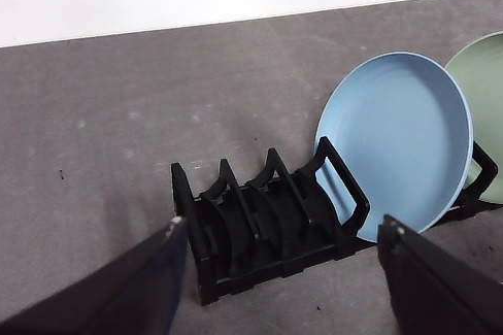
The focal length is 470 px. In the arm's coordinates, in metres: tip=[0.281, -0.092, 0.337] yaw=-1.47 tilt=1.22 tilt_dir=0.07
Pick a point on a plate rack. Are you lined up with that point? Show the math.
Plate rack: at (276, 224)
Going straight down, the gripper lands: below the image
Offset right in the image ≈ 0.017 m
Offset up in the image ≈ 0.242 m
Image right, in the arm's axes = (cos(yaw), sin(yaw)) = (cos(-1.47), sin(-1.47)) = (0.101, -0.995)
Image up, in the arm's axes = (-sin(yaw), cos(yaw)) = (0.995, 0.101)
Move = offset right * image right + offset up * image up = 0.017 * (0.101, -0.995) + 0.242 * (0.995, 0.101) = (0.243, 0.008) m
New position = tip + move = (0.281, -0.092) + (0.243, 0.008) = (0.524, -0.084) m
Length of the move = sqrt(0.243^2 + 0.008^2) = 0.243 m
Lined up (within 0.02 m)? 0.243 >= 0.02, so no
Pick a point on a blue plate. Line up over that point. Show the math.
Blue plate: at (397, 140)
Going straight down, the gripper lands: below the image
Offset right in the image ≈ 0.142 m
Offset up in the image ≈ 0.300 m
Image right, in the arm's axes = (cos(yaw), sin(yaw)) = (cos(-1.47), sin(-1.47)) = (0.101, -0.995)
Image up, in the arm's axes = (-sin(yaw), cos(yaw)) = (0.995, 0.101)
Move = offset right * image right + offset up * image up = 0.142 * (0.101, -0.995) + 0.300 * (0.995, 0.101) = (0.313, -0.111) m
New position = tip + move = (0.281, -0.092) + (0.313, -0.111) = (0.594, -0.203) m
Length of the move = sqrt(0.313^2 + (-0.111)^2) = 0.332 m
Lined up before moving (within 0.02 m)? 0.332 >= 0.02, so no
